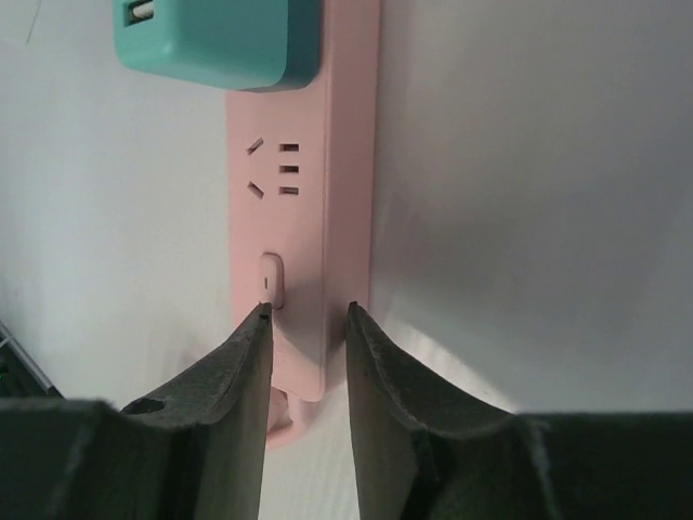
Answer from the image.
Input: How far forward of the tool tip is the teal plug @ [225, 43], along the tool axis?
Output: 24 mm
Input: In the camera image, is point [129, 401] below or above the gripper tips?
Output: below
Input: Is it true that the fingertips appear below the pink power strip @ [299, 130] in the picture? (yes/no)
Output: yes
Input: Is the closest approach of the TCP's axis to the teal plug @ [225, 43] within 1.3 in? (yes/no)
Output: no
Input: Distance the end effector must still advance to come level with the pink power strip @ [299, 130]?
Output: 33 mm
